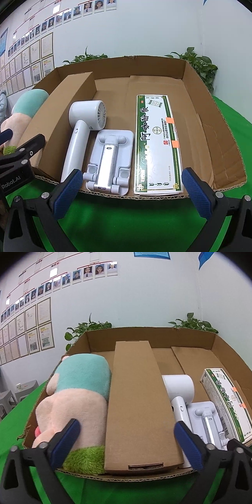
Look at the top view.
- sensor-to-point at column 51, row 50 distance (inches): 39
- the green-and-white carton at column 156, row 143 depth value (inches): 6
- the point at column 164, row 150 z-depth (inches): 6
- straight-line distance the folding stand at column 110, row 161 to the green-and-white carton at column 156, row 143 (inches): 3
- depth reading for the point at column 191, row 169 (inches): 4
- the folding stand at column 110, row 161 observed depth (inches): 6
